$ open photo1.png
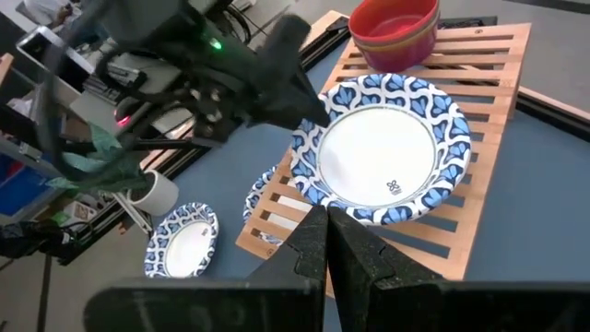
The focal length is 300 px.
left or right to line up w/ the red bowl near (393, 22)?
Right.
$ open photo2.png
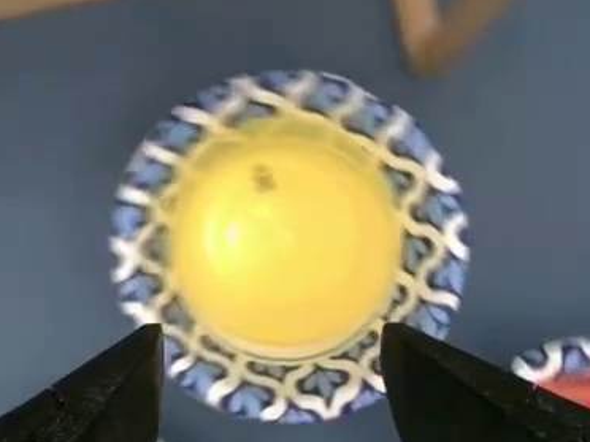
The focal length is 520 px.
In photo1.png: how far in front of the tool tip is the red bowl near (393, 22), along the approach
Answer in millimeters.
~406 mm.
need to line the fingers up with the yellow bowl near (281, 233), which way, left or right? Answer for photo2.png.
Right.
